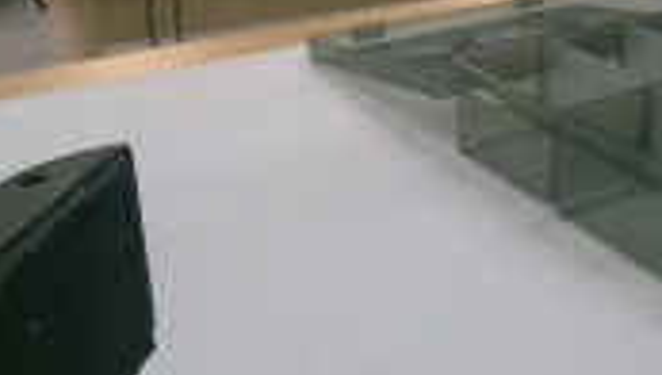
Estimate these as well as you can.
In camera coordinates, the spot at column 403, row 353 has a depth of 236 millimetres.
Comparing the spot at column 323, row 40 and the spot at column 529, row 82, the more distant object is the spot at column 323, row 40.
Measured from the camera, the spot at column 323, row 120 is 387 millimetres away.
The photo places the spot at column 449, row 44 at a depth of 467 millimetres.
